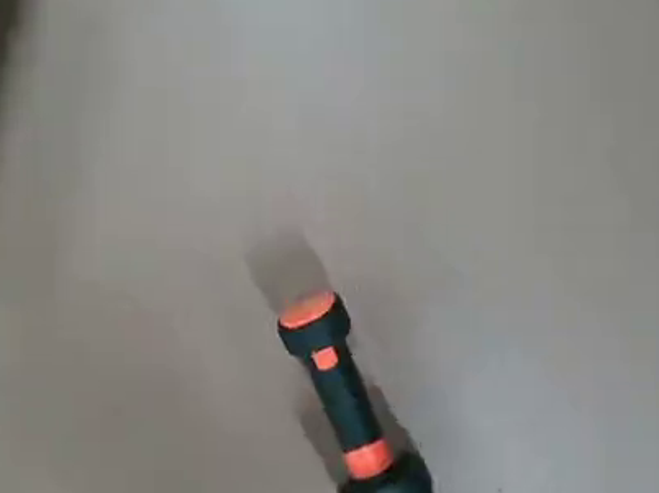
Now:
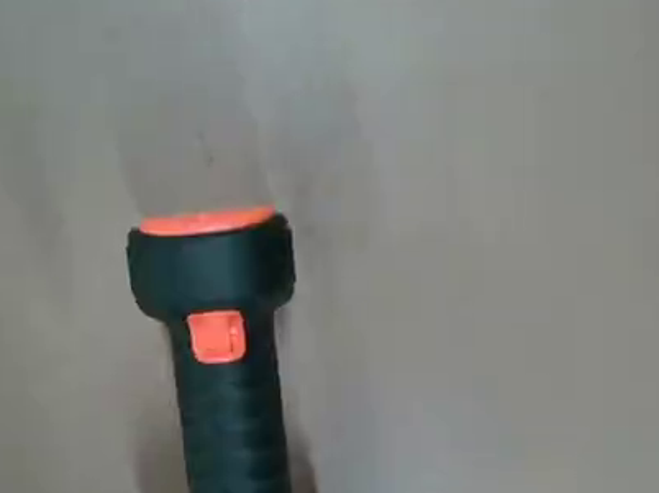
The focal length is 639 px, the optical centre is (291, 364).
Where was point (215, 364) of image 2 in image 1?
[327, 369]
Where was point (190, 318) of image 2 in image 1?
[313, 355]
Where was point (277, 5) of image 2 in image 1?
[308, 191]
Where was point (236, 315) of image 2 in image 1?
[331, 348]
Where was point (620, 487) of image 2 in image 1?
[549, 368]
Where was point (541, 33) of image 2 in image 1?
[438, 163]
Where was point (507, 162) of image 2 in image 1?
[439, 227]
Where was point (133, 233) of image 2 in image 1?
[280, 326]
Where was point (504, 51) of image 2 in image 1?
[422, 177]
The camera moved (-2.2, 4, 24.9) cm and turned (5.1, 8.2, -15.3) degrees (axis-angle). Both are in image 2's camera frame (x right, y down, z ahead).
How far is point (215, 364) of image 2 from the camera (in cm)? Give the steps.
Match in image 1: (327, 369)
Lens distortion: small
Corrected for the turn = (327, 369) rotated by (-5.1, -8.2, 15.3) degrees = (226, 423)
Disparity in y = 423 − 364 = 59 px
Pixels from centre = 423 − 364 = 59 px
Depth = (focal length × move down − pixels from centre × move ahead) / disparity = (639 × 4 − 59 × 24.9) / 59 = (2556 − 1469.1) / 59 = 1086.9 / 59 = 18.4 cm
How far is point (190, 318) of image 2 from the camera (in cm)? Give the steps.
Match in image 1: (313, 355)
Lens distortion: small
Corrected for the turn = (313, 355) rotated by (-5.1, -8.2, 15.3) degrees = (216, 405)
Disparity in y = 405 − 318 = 87 px
Pixels from centre = 405 − 364 = 41 px
Depth = (focal length × move down − pixels from centre × move ahead) / disparity = (639 × 4 − 41 × 24.9) / 87 = (2556 − 1020.9) / 87 = 1535.1 / 87 = 17.6 cm
